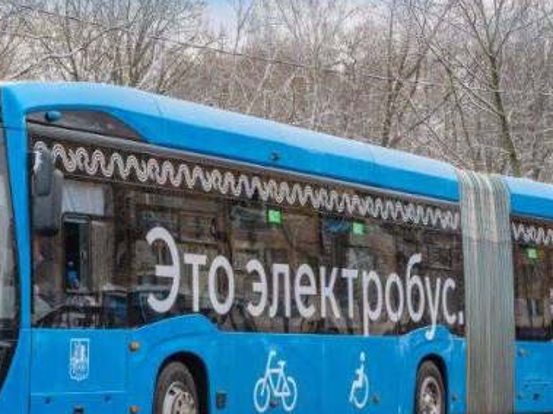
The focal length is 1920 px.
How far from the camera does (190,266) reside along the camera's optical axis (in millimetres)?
16296

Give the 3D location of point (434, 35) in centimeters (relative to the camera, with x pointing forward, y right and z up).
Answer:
(5680, 466, 508)

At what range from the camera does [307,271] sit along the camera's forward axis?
60.5ft

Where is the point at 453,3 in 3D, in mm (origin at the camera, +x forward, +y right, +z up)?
(55315, 5090, 5869)

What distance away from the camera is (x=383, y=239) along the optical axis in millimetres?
20149

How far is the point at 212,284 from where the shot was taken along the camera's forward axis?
16.6 metres

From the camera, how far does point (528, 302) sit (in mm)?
23446

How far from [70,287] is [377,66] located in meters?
48.1

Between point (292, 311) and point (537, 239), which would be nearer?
point (292, 311)

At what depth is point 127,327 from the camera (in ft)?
49.9

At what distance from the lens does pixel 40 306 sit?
14139 millimetres

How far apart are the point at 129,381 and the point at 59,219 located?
5.93 ft

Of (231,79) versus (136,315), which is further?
(231,79)

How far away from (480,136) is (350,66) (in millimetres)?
5424

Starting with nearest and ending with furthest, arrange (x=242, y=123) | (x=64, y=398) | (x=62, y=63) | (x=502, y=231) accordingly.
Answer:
(x=64, y=398)
(x=242, y=123)
(x=502, y=231)
(x=62, y=63)

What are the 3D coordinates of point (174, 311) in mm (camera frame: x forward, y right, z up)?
(15947, -848, -865)

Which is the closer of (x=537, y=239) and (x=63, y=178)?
(x=63, y=178)

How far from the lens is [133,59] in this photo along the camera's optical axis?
57052 mm

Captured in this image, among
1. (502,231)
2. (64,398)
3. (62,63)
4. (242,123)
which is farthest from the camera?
(62,63)

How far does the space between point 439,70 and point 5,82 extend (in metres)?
47.5

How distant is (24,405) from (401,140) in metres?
45.6

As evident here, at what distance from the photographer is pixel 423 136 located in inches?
2447

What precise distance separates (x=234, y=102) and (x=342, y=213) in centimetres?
4445
